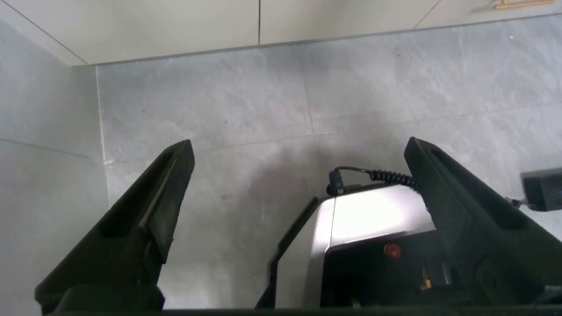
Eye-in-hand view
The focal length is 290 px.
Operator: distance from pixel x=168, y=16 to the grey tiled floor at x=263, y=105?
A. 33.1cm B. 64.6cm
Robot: A
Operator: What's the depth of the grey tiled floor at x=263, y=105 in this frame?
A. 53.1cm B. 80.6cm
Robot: B
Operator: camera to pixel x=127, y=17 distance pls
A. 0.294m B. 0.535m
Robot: B
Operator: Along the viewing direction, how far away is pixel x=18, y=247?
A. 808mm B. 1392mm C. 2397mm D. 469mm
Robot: D
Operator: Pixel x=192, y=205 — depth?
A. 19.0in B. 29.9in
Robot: B
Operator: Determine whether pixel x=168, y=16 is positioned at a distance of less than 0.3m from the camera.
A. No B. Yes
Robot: A
